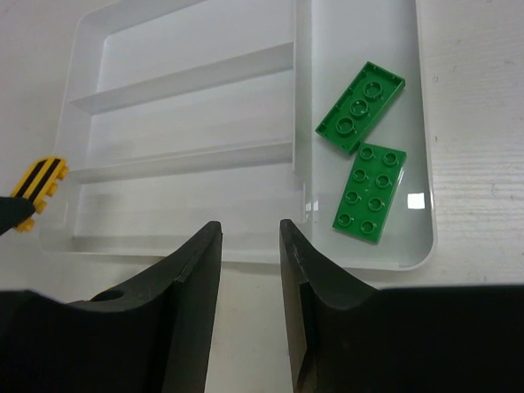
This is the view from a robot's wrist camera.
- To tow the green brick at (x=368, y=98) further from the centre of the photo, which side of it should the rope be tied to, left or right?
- right
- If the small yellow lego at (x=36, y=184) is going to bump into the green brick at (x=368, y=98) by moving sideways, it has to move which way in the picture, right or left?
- right
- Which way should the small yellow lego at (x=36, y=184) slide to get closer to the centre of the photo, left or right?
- right
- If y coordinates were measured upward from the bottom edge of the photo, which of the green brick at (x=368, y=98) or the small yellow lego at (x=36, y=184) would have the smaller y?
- the small yellow lego
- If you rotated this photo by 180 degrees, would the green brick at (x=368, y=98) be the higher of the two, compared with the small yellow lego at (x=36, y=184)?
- no
